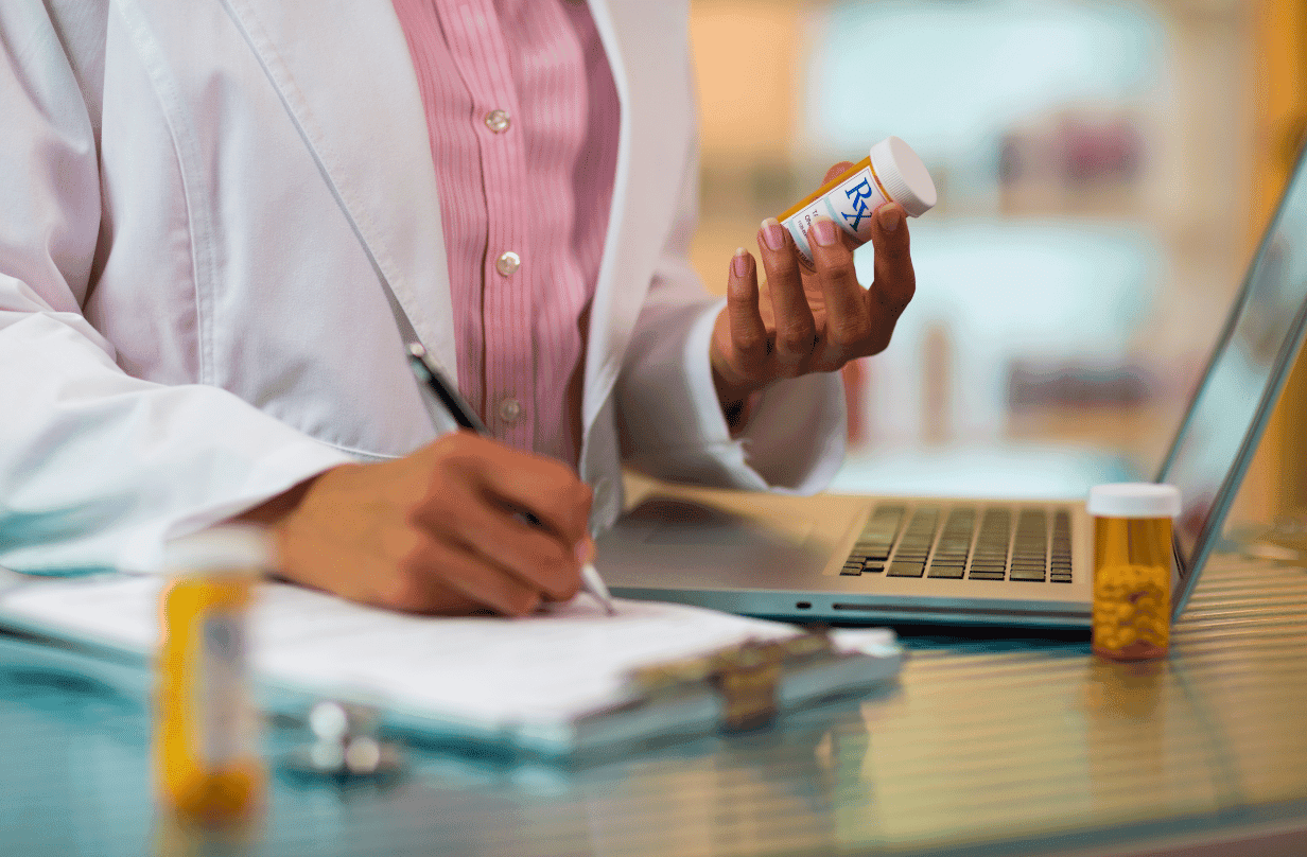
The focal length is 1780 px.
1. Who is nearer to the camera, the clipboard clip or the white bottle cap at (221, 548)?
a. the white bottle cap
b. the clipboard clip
a
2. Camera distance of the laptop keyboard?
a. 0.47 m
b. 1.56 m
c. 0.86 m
c
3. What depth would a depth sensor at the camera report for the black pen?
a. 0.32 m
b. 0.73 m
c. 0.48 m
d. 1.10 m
b
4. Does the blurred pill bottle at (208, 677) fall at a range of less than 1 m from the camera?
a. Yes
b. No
a
